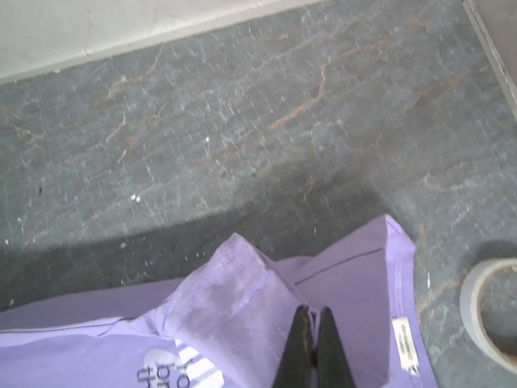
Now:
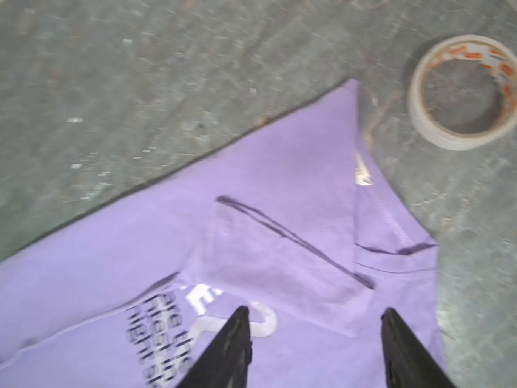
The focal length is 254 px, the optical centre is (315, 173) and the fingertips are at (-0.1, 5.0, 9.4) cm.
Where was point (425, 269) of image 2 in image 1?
out of view
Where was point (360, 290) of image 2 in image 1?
out of view
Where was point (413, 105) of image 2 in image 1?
[468, 306]
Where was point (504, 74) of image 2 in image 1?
out of view
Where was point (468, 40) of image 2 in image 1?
out of view
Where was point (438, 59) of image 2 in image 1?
[499, 271]
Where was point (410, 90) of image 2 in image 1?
[465, 287]
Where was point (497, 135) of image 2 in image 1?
out of view
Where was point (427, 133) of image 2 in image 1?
[475, 336]
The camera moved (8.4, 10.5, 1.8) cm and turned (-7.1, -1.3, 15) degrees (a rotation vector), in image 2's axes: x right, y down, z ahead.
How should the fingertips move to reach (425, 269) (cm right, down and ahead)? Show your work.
In image 1: out of view, so can't triangulate
Depth by eye ≈ 22.7 cm
Right of the camera ≈ 9.8 cm
Down from the camera ≈ 8.1 cm
From the fingertips = (right, down, depth) - fingertips = (9.8, 8.1, 22.7) - (-0.1, 5.0, 9.4) = (9.9, 3.1, 13.3) cm
If I closed now, would that point be between the fingertips? no
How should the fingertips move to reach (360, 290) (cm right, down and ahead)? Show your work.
In image 1: out of view, so can't triangulate
Depth by eye ≈ 23.4 cm
Right of the camera ≈ 4.1 cm
Down from the camera ≈ 10.1 cm
From the fingertips = (right, down, depth) - fingertips = (4.1, 10.1, 23.4) - (-0.1, 5.0, 9.4) = (4.2, 5.1, 14.0) cm
If I closed now, would that point be between the fingertips? no
